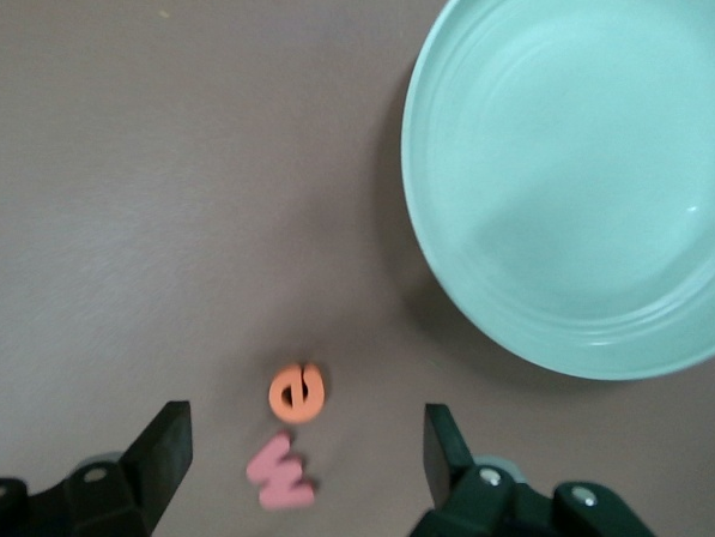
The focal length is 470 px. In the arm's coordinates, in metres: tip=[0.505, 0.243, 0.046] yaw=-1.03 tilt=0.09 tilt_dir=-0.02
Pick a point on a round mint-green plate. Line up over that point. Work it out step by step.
Round mint-green plate: at (563, 116)
Spot straight below the gripper: (312, 374)
Gap right in the image ≈ 0.118 m
Gap up in the image ≈ 0.119 m
Image right, in the arm's axes = (cos(yaw), sin(yaw)) = (cos(-1.03), sin(-1.03)) = (0.515, -0.857)
Image up, in the arm's axes = (-sin(yaw), cos(yaw)) = (0.857, 0.515)
Move = gap right × image right + gap up × image up = 0.118 × (0.515, -0.857) + 0.119 × (0.857, 0.515) = (0.163, -0.040) m
Goal = tip + move = (0.505, 0.243) + (0.163, -0.040) = (0.668, 0.203) m
Distance to move = √(0.163² + (-0.040)²) = 0.168 m
Already lined up (within 0.02 m)? 0.168 ≥ 0.02, so no
